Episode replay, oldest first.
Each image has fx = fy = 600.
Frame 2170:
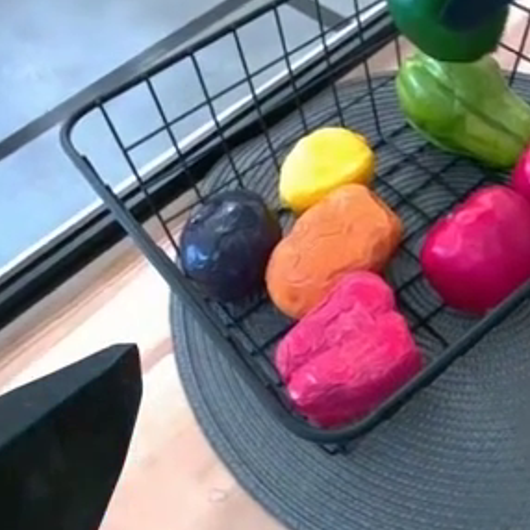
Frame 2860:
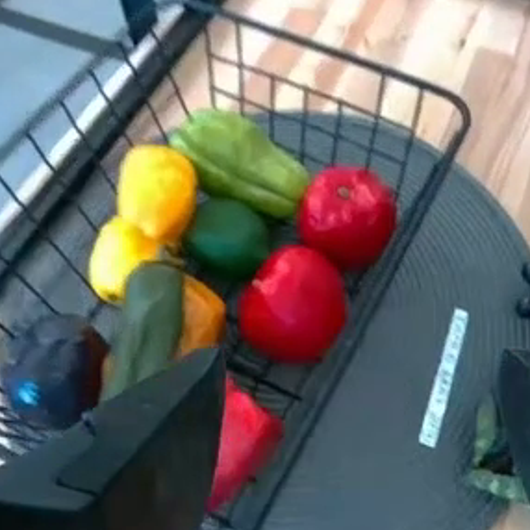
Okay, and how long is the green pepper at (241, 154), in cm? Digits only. 9.6
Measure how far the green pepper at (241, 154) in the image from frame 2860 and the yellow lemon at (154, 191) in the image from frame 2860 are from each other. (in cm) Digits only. 6.9
